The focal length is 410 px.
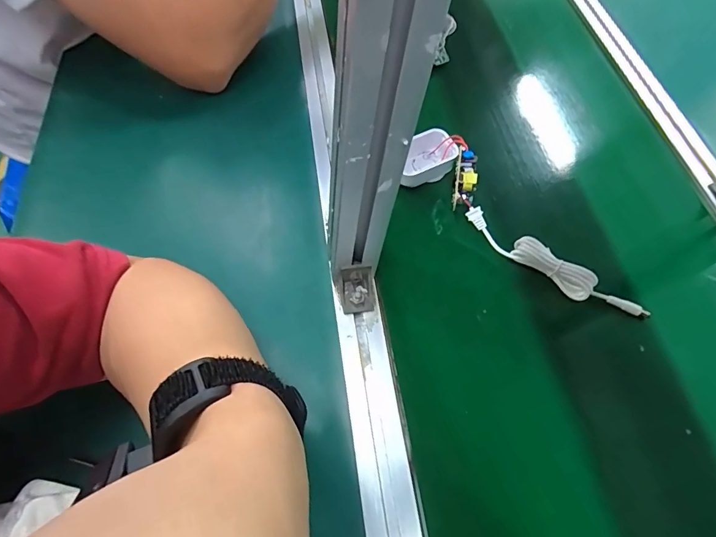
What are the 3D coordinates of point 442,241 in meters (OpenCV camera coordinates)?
(0.082, -0.027, 0.401)

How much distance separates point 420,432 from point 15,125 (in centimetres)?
66.0

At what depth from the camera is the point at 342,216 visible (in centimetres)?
29.3

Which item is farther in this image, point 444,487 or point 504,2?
point 504,2

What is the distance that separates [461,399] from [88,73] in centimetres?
54.8

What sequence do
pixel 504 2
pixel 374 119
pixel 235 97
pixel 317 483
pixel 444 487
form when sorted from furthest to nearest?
pixel 504 2, pixel 235 97, pixel 444 487, pixel 317 483, pixel 374 119

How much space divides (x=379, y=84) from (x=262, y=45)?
1.277 feet

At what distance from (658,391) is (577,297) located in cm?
15.3

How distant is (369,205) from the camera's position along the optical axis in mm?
283

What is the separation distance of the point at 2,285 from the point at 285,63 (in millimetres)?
414

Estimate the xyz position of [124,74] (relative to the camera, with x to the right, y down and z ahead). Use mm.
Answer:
(-273, -227, 469)

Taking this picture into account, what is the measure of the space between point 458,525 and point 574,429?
13.5 centimetres

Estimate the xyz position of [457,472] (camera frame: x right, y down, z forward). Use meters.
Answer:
(0.093, 0.191, 0.385)

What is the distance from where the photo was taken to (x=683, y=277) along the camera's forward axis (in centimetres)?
50.2

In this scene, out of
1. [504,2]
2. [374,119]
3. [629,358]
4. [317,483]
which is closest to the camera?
[374,119]

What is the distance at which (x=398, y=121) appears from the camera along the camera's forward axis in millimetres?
220

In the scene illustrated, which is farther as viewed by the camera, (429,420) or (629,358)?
(629,358)

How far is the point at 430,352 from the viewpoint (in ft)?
1.289

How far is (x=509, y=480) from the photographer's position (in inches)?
14.65

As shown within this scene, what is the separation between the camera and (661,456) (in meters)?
0.423

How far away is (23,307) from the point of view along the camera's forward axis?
0.691 ft

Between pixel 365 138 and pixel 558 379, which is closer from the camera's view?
pixel 365 138

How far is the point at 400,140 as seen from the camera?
0.232 m
